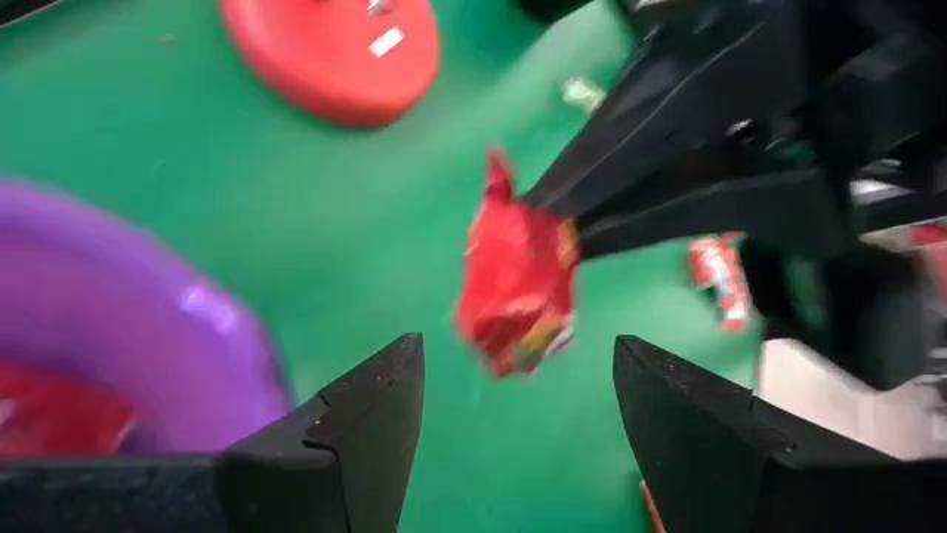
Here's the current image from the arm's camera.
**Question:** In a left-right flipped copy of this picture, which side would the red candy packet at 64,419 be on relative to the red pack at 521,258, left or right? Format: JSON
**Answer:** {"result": "right"}

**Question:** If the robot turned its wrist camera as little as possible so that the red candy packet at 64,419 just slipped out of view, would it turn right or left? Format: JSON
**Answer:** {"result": "right"}

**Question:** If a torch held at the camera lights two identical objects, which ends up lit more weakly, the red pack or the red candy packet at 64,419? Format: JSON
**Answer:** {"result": "the red candy packet"}

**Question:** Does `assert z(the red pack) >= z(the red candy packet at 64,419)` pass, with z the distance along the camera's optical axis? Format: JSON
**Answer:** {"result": "no"}

